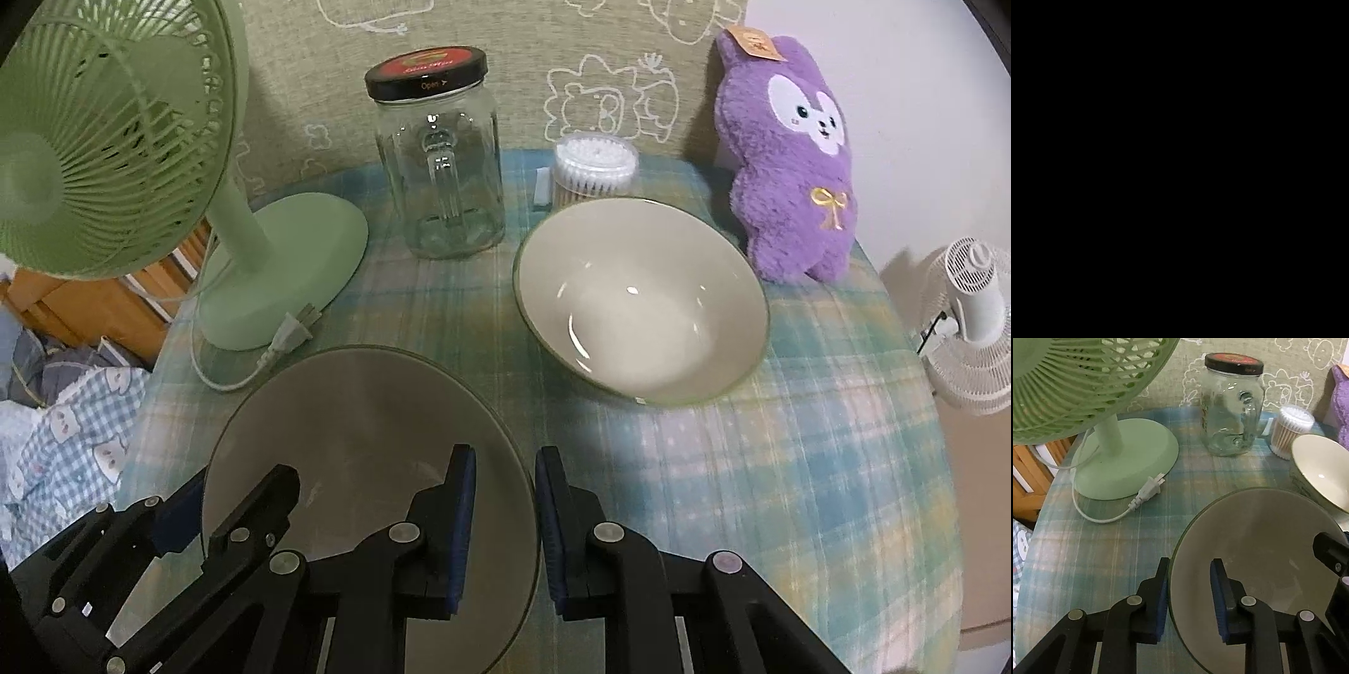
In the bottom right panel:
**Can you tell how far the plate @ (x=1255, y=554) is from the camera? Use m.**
Its depth is about 0.135 metres.

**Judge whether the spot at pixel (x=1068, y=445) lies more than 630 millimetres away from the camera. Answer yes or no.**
no

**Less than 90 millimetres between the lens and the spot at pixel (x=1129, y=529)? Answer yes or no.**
no

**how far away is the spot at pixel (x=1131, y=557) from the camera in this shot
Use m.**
About 0.192 metres.

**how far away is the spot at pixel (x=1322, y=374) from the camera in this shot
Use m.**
It's 0.239 metres away.

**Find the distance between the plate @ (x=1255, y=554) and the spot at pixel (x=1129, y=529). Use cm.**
approx 13.6 centimetres

